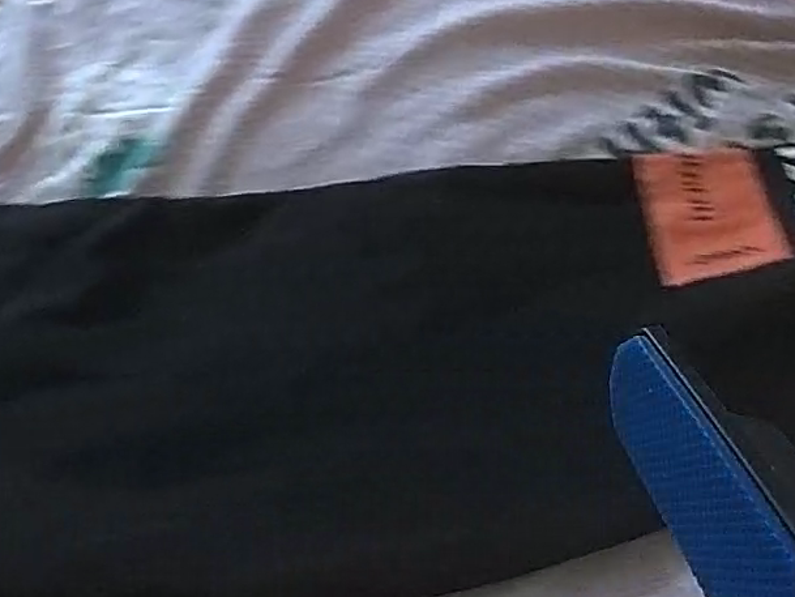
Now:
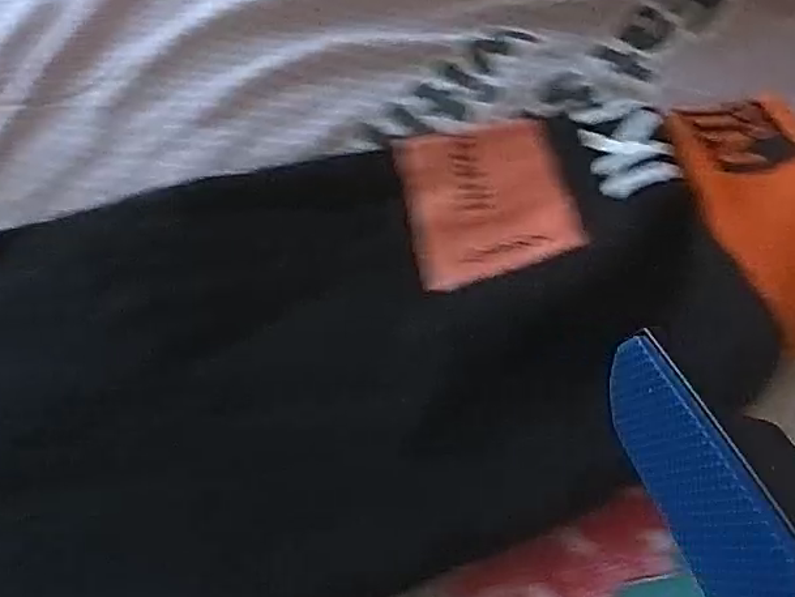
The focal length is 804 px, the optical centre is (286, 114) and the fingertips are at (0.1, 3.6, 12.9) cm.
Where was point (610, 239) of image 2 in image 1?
out of view
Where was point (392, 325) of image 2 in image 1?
[629, 312]
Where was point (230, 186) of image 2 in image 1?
[486, 176]
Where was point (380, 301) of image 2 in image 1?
[619, 290]
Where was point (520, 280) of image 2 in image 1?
[735, 283]
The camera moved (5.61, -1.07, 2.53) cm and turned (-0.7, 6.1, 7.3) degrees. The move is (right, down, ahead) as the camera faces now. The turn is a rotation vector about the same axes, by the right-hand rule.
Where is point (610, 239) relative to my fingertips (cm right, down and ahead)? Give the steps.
In image 1: out of view, so can't triangulate
Depth ≈ 19.0 cm
Right of the camera ≈ 8.2 cm
Down from the camera ≈ 3.2 cm
Offset = (right, down, depth) - fingertips = (8.2, 3.2, 19.0) - (0.1, 3.6, 12.9) = (8.1, -0.4, 6.1) cm
Is that point where the fingertips would close? no
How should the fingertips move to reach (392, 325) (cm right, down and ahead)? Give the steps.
In image 1: (629, 312)
Lens distortion: too large to triangulate
Depth ≈ 19.5 cm
Right of the camera ≈ 2.6 cm
Down from the camera ≈ 5.3 cm
Offset = (right, down, depth) - fingertips = (2.6, 5.3, 19.5) - (0.1, 3.6, 12.9) = (2.5, 1.7, 6.6) cm
Is that point where the fingertips would close? no
